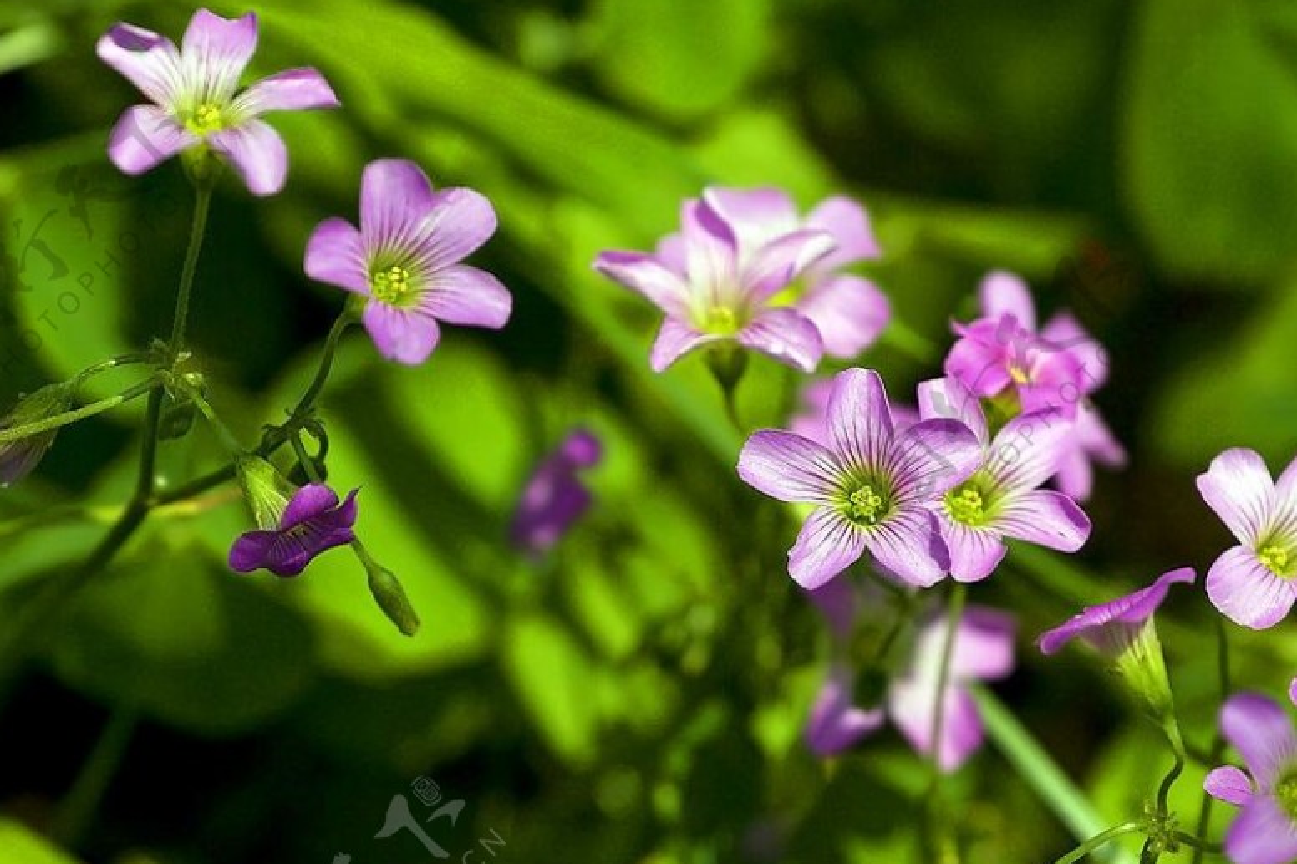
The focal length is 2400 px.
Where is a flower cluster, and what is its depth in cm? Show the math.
Location: (340, 254)
Edge pixels: (213, 14), (411, 620)
Size in the image = √((411 - 213)² + (620 - 14)²) = 638 px
True size ≈ 4.5 cm
Distance from the camera = focal length × true size / size in the image = 2400 × 4.5 / 638 = 16.9 cm
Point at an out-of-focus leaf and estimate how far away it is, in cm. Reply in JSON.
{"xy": [465, 94], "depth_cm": 20.1}
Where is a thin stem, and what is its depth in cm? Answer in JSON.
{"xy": [64, 587], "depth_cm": 19.0}
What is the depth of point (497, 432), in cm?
21.1
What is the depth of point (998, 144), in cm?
23.1
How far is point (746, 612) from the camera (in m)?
0.20
